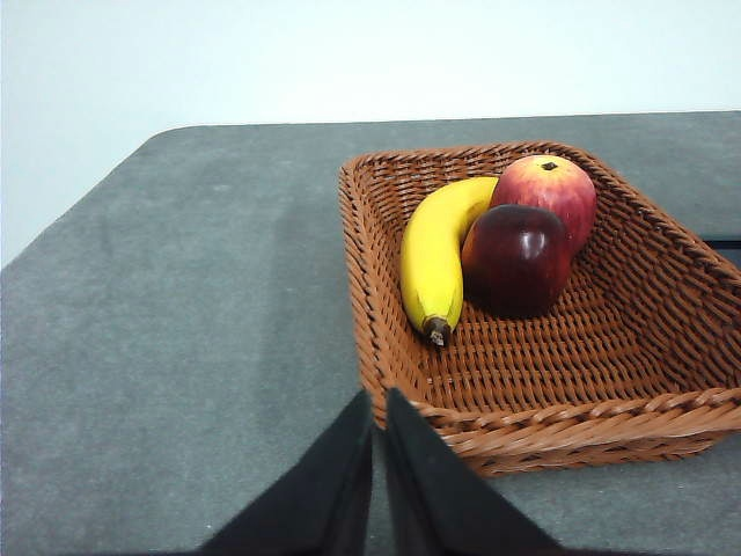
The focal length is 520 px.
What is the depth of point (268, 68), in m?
0.68
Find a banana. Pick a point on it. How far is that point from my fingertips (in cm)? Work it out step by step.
Where the fingertips would meet: at (383, 405), depth ≈ 12.3 cm
Banana: at (435, 254), depth ≈ 32.1 cm
Forward = object depth - fingertip depth = 32.1 - 12.3 = 19.8 cm
Right of the fingertips ≈ 3.4 cm
Down from the fingertips ≈ -4.5 cm
Straight-line distance = √(forward² + right² + down²) = √(19.8² + 3.4² + (-4.5)²) = 20.6 cm
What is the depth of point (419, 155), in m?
0.43
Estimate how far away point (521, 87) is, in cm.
70.6
